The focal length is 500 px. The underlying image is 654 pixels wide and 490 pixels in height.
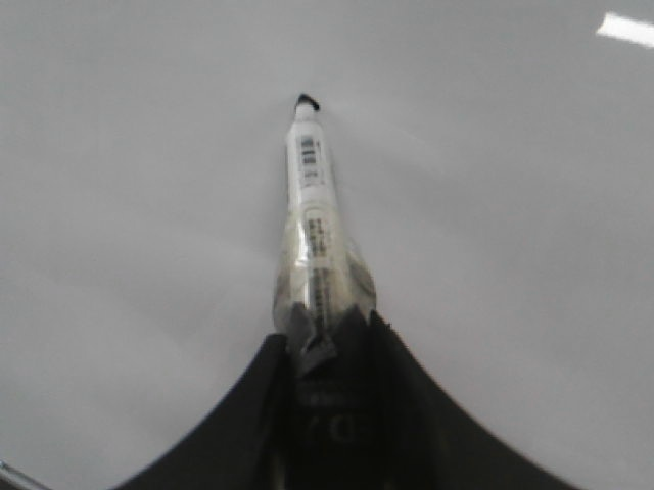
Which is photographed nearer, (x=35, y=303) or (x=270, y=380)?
(x=270, y=380)

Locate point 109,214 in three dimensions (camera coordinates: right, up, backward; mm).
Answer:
(-101, 9, -239)

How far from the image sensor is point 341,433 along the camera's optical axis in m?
0.09

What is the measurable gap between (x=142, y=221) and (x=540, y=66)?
178mm

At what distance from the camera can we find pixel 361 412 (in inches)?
3.11

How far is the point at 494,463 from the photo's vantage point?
66 mm

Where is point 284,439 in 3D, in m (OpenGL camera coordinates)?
(-0.006, -0.029, -0.072)

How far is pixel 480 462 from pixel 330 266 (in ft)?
0.36

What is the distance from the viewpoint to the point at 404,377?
86mm

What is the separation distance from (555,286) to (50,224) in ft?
0.77

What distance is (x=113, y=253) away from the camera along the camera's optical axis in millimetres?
248

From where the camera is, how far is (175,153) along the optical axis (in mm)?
220

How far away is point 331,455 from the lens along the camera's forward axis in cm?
9.1

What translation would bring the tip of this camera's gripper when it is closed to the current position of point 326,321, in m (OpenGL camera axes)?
(-0.002, 0.011, -0.003)

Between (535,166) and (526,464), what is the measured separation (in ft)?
0.45

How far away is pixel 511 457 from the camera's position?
67mm

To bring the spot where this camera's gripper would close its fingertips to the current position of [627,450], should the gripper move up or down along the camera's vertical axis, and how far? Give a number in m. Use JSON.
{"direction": "down", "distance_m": 0.051}

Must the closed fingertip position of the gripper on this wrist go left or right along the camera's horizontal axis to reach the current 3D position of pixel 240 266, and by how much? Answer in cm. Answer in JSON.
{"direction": "left", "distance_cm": 4.0}

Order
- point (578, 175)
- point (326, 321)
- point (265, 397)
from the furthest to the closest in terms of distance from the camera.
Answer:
1. point (578, 175)
2. point (326, 321)
3. point (265, 397)

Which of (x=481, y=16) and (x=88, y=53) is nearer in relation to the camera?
(x=481, y=16)

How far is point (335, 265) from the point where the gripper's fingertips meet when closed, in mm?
67

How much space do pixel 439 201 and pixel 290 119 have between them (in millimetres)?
71

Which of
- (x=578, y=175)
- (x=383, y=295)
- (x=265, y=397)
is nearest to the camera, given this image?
(x=265, y=397)

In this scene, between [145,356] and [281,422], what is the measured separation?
214mm

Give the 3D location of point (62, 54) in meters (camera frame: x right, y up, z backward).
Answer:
(-0.118, 0.081, -0.229)

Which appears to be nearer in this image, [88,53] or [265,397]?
[265,397]

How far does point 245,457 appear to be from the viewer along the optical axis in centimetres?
6.8
